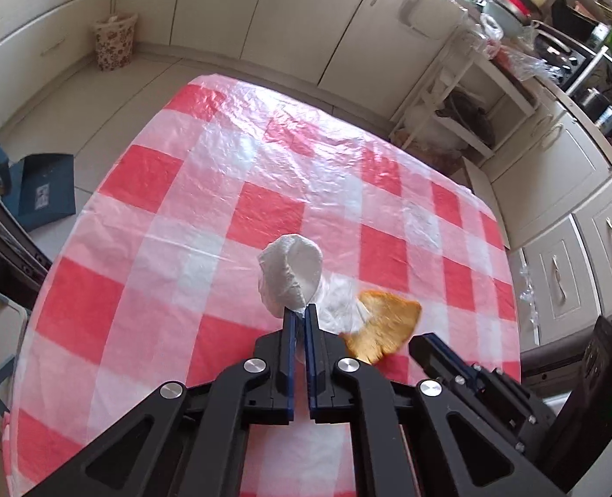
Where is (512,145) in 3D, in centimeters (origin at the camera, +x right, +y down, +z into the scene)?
(82.3, -40.1, 76.8)

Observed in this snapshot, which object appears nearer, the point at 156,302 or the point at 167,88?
the point at 156,302

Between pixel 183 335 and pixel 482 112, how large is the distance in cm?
121.3

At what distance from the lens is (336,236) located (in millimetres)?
221

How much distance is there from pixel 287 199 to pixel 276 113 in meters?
0.119

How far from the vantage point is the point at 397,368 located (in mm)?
188

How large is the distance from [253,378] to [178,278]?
0.361 ft

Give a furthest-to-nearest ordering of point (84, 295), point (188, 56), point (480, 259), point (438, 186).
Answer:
1. point (188, 56)
2. point (438, 186)
3. point (480, 259)
4. point (84, 295)

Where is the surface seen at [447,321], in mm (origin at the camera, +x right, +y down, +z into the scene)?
(139, 71, 230)

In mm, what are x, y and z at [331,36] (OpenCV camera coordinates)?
(111, -824, 802)

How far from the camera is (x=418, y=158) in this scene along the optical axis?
0.973 meters

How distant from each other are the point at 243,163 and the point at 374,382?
0.201 metres

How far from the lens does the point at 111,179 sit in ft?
0.532

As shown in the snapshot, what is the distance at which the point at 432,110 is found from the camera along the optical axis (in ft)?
2.588

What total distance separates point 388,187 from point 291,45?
3.165 ft

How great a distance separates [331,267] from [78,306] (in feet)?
0.601

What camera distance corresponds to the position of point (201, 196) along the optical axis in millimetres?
189

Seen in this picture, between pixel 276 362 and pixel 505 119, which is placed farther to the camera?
pixel 505 119

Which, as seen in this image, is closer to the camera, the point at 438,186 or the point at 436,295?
the point at 436,295

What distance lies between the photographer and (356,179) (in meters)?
0.264

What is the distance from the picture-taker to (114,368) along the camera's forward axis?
115mm

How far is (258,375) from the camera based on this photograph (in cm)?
7.2

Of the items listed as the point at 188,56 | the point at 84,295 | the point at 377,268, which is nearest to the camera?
the point at 84,295
